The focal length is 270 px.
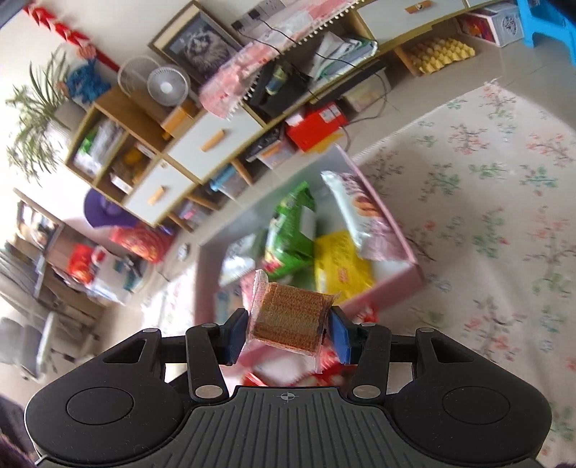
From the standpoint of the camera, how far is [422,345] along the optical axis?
0.075m

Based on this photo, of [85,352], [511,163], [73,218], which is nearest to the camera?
[511,163]

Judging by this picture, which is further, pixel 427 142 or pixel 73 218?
pixel 73 218

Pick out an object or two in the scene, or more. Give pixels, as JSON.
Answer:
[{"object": "pink wall", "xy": [389, 223]}]

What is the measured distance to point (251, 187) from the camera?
1201 mm

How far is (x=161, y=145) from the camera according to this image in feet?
3.218

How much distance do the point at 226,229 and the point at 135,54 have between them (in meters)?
1.128

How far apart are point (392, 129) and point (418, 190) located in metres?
0.677

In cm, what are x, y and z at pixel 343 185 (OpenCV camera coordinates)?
(5.7, -6.7, 27.6)

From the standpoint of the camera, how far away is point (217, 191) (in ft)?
4.118

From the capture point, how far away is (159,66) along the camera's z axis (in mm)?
847

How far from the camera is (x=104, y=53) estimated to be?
76.2 cm

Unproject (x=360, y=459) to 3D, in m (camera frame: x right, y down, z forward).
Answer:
(0.013, 0.038, 0.036)

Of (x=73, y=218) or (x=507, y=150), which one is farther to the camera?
(x=73, y=218)

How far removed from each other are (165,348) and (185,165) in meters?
1.091

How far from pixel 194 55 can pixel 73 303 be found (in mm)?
2193

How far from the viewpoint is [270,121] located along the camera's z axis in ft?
3.098

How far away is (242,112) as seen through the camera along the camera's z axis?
89.3 cm
